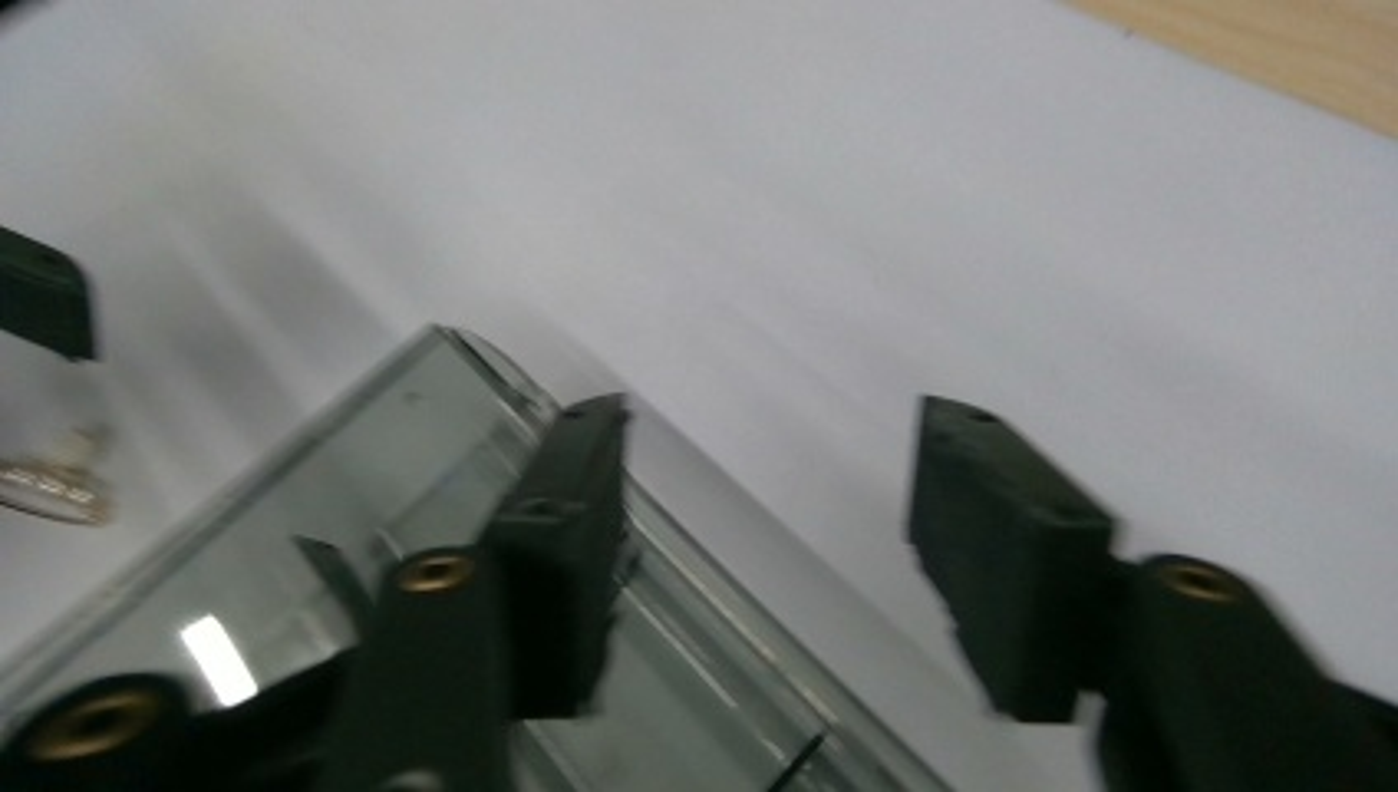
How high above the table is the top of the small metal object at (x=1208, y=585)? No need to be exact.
Measured up from the table, the highest point of the small metal object at (x=1208, y=585) is at 90 millimetres.

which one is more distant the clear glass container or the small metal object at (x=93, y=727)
Comparing the clear glass container with the small metal object at (x=93, y=727), the object at greater depth is the clear glass container.

